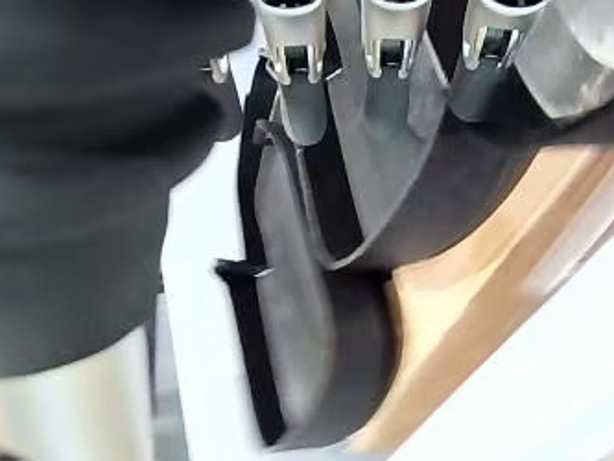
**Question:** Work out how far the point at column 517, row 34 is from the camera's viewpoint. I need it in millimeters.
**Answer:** Maybe 125 mm.

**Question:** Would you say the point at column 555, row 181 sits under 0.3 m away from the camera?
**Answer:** yep

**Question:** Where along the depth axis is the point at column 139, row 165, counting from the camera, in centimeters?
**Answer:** 6.9 cm or so.

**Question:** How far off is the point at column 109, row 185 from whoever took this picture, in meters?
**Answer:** Depth: 0.069 m.

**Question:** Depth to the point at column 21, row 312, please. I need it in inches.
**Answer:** The camera is 3.1 in from the point at column 21, row 312.

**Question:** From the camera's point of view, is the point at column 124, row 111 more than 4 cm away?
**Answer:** yep

